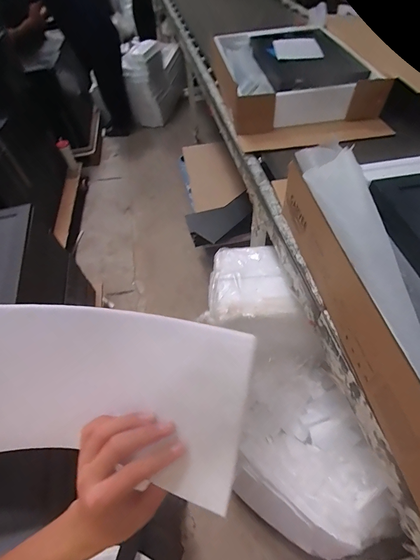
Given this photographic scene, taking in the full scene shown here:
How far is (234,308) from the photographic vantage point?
1.050 metres

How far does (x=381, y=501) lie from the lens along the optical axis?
2.877 ft

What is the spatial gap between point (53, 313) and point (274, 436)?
109.0 cm

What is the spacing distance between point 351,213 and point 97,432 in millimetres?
678

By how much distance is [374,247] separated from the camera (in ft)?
2.182

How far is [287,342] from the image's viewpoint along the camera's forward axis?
1.104 metres

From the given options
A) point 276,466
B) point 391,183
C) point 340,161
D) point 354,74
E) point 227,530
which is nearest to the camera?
point 340,161

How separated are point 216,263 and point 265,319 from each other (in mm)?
301

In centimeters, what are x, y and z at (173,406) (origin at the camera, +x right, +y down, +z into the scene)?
(-3.7, 12.9, 31.2)

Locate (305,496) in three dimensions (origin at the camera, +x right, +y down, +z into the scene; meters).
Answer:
(0.305, 0.689, 0.975)

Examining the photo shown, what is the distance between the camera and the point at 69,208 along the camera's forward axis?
94.55 inches

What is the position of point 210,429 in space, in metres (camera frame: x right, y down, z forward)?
(0.000, 0.143, 0.293)

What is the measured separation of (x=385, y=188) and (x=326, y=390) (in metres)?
0.682

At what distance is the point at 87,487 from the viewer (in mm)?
281

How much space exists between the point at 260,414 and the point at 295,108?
49.40 inches

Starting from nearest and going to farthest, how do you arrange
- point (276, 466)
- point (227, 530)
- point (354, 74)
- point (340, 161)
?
point (340, 161) < point (276, 466) < point (227, 530) < point (354, 74)

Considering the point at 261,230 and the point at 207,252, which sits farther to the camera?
the point at 207,252

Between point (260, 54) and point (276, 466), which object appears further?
point (260, 54)

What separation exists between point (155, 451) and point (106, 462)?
0.149ft

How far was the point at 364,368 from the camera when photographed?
61.7 centimetres

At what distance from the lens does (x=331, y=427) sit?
3.529 feet

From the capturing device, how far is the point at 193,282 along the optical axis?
6.743 feet

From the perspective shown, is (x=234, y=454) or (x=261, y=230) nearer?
(x=234, y=454)
